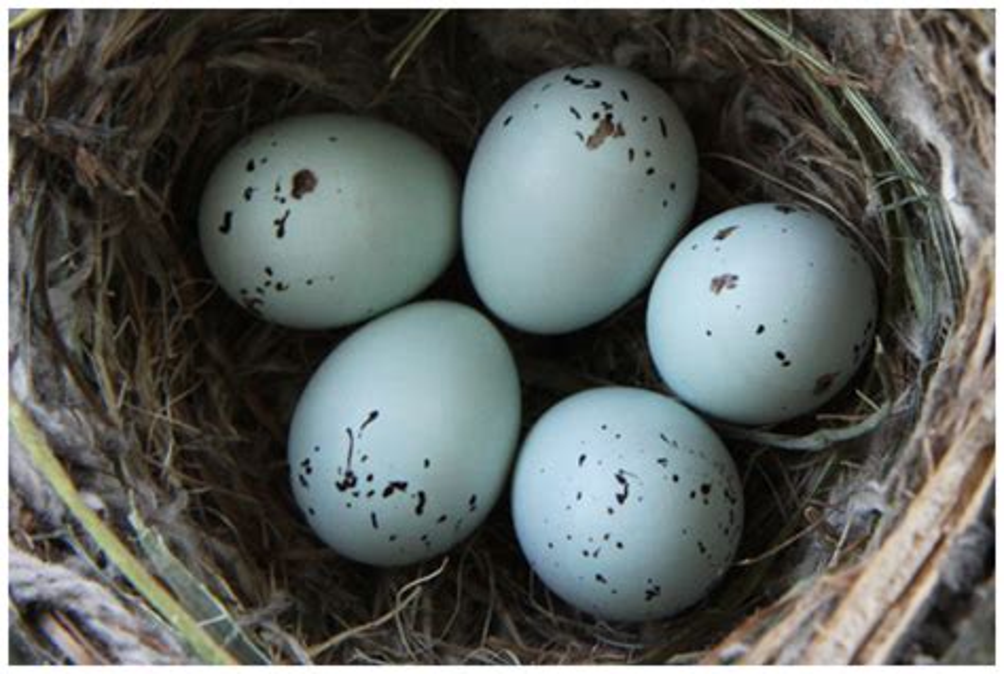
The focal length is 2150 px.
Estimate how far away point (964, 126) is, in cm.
14.0
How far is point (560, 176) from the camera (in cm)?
15.1
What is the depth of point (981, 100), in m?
0.139
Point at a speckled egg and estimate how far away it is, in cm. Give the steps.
Location: (575, 196)
Edge pixels: (509, 323), (638, 75)
Size in pixels = √((638 - 509)² + (323 - 75)²) = 280 px
Actual size ≈ 2.0 cm
Distance from the camera = focal length · actual size / size in pixels = 2150 · 2.0 / 280 = 15.4 cm
